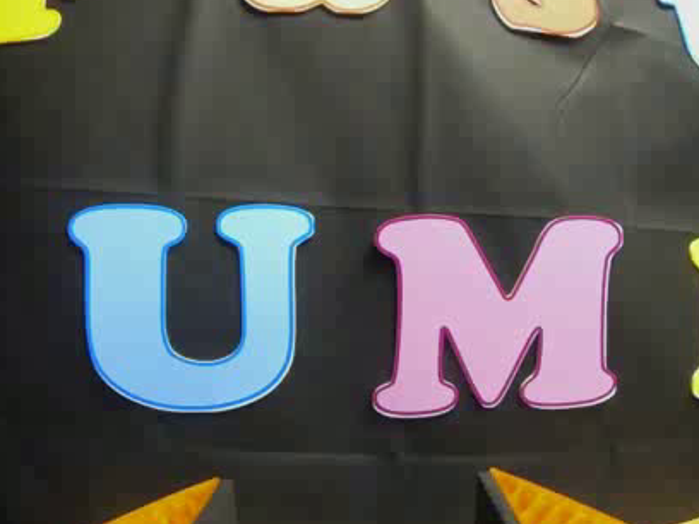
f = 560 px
Relative to the camera, the surface at column 694, row 71 sits at a depth of seven hundred sixty-nine millimetres.
Measured point to point, the surface at column 36, row 365 and the surface at column 694, row 71 are one thousand one hundred eighty-nine millimetres apart.
The photo places the surface at column 557, row 60 at a depth of seven hundred sixty millimetres.
